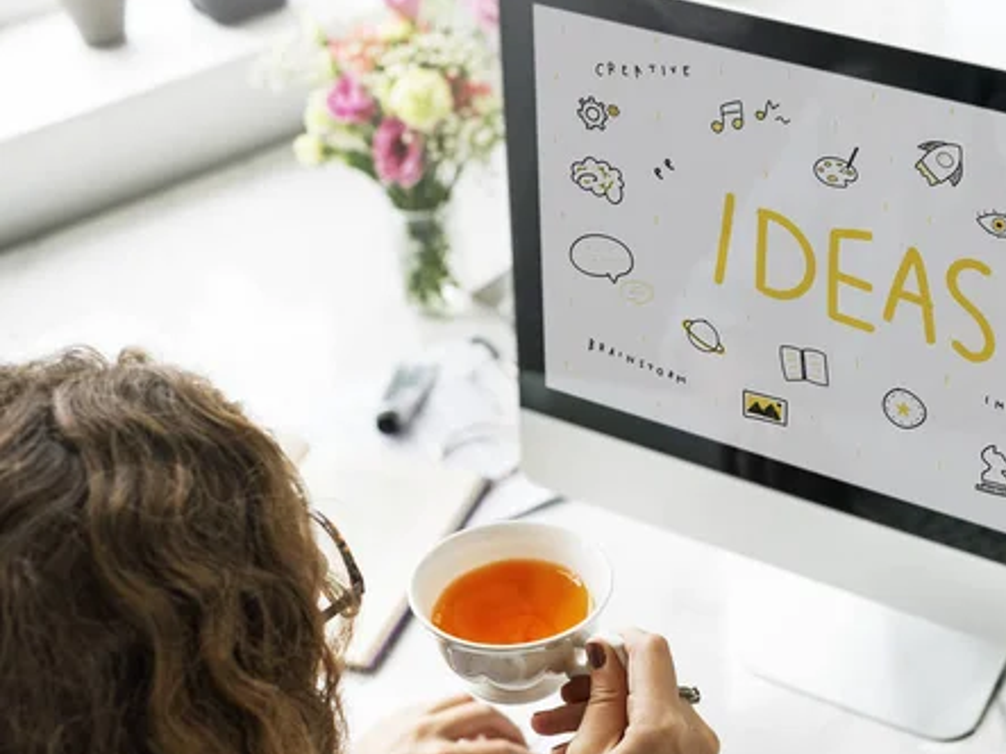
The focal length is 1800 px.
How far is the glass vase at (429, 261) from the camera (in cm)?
170.7
